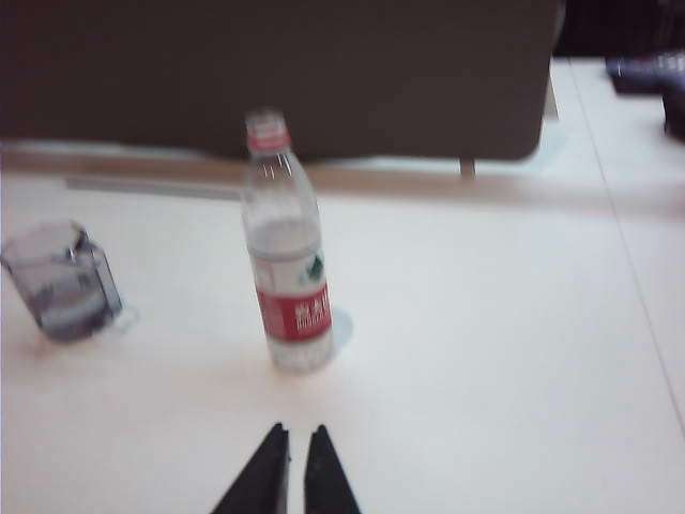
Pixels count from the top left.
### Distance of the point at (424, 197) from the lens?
739 mm

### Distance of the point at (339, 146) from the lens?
820 mm

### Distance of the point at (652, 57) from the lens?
1147 mm

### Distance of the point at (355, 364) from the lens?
463 mm

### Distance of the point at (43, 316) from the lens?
496 mm

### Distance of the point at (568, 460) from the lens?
368 mm

